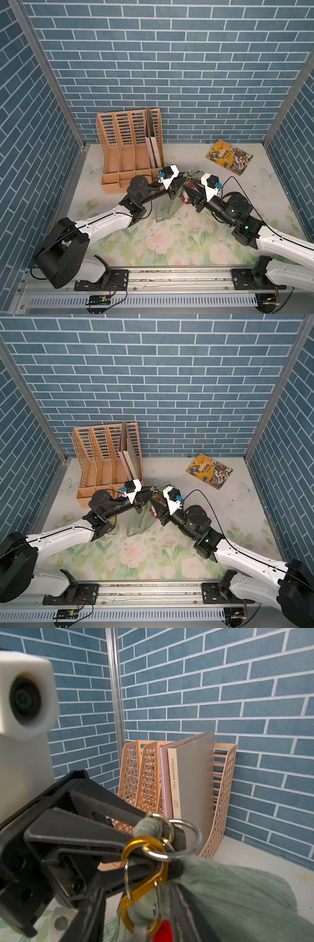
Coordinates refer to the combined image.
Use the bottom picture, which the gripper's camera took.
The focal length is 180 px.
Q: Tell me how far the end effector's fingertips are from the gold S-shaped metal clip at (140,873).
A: 0.9 cm
